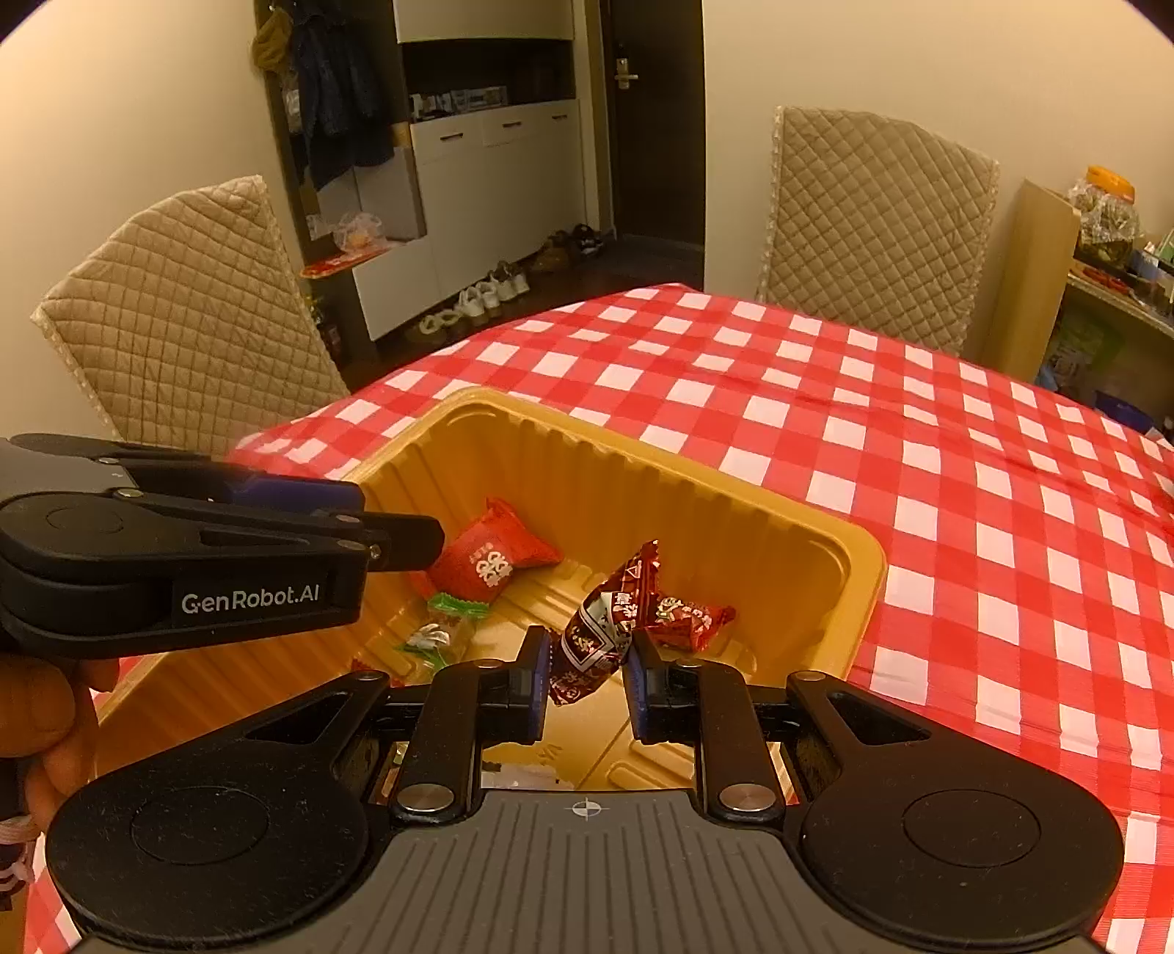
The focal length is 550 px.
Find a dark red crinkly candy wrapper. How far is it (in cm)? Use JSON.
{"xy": [596, 637], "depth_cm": 13.1}
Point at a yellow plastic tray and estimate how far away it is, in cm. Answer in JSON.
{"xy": [800, 574], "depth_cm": 19.7}
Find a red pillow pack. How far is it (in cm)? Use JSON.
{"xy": [475, 568], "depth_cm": 24.0}
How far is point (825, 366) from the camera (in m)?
0.400
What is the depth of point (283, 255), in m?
0.728
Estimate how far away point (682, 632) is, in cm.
21.7
